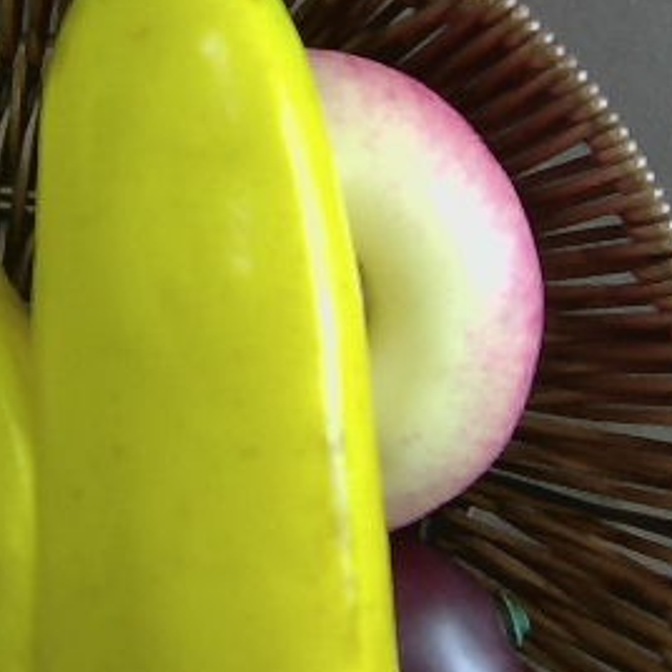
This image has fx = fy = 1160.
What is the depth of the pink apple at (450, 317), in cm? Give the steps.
True size ≈ 6.3 cm
Endpoints: (410, 75), (476, 473)
Size in the image = √((476 - 410)² + (473 - 75)²) = 403 px
Depth = focal length · true size / size in the image = 1160 · 6.3 / 403 = 18.1 cm
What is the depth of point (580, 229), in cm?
21.2
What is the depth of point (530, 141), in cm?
20.9
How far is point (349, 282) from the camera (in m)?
0.137
